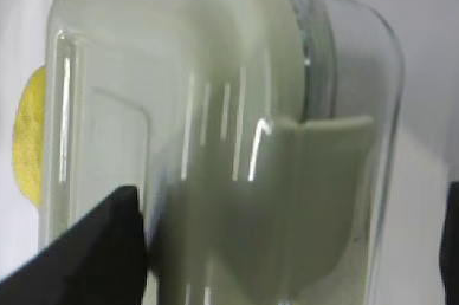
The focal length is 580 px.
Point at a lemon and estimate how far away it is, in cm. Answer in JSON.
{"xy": [30, 137], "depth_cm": 23.2}
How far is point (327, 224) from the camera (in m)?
0.106
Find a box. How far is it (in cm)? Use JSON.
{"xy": [213, 137], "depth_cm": 10.1}
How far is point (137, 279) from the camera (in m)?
0.111
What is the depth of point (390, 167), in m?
0.148
